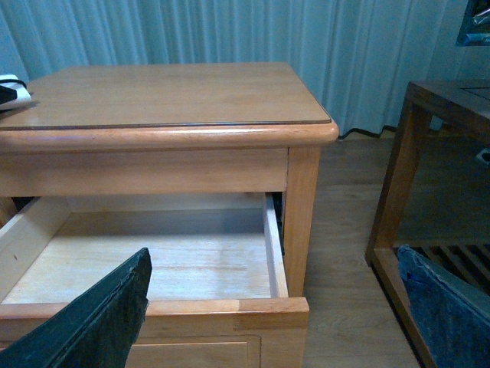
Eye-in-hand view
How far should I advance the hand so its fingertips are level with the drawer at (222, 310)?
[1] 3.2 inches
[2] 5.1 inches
1
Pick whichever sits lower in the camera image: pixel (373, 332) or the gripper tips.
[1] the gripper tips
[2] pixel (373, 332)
2
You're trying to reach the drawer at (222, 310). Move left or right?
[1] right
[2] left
2
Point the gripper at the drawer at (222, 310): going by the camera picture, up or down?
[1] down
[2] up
1
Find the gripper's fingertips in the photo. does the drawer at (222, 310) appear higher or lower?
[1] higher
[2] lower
2
